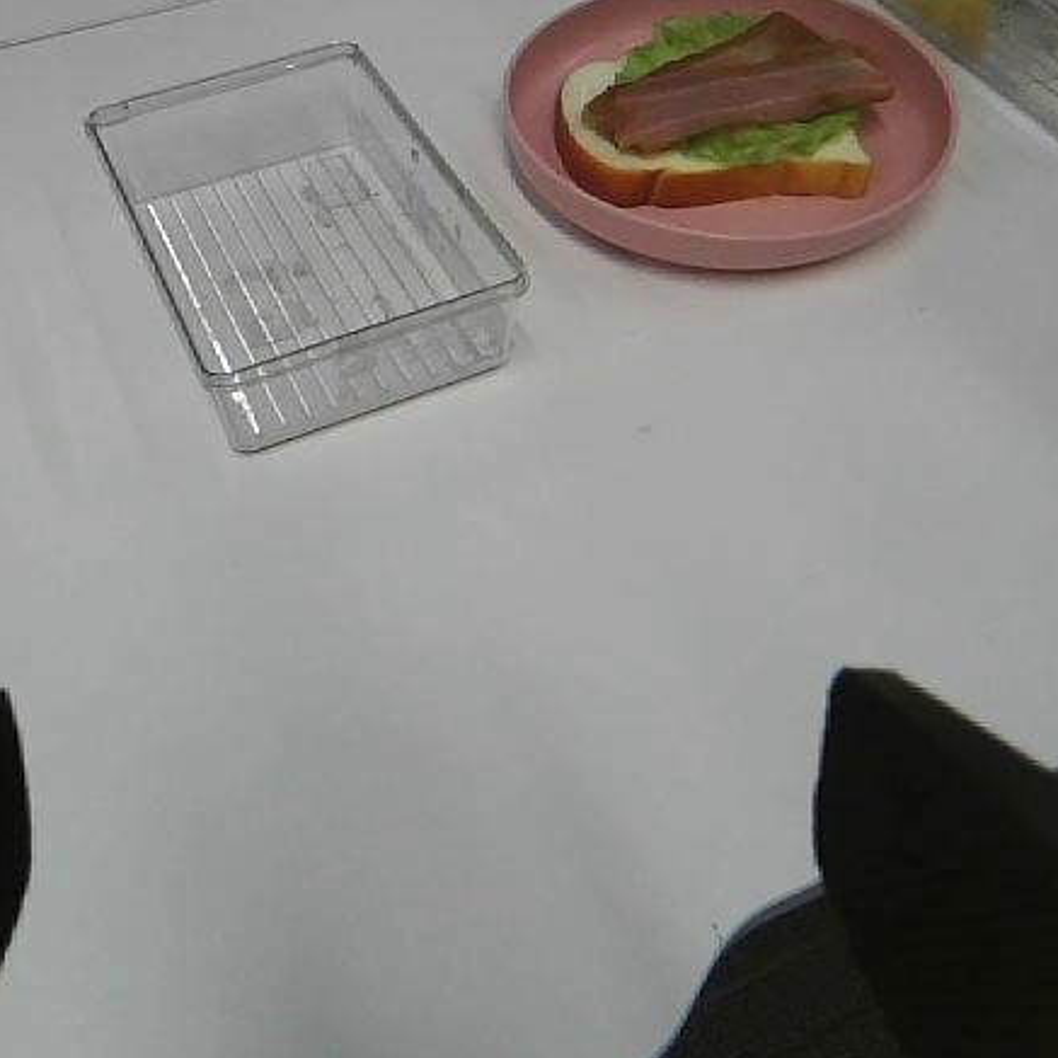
How far away from the viewer does the sandwich at (739,102) sit (mm)? Reply in plain English. The depth of the sandwich at (739,102) is 548 mm.
How wide must the gripper open to fit around the sandwich at (739,102) (mm)? Reply in plain English. The real width of the sandwich at (739,102) is roughly 150 mm.
What distance separates the bread slice at (630,180) from the camera (mm)? Reply in plain English. Looking through the camera, the bread slice at (630,180) is about 545 mm away.
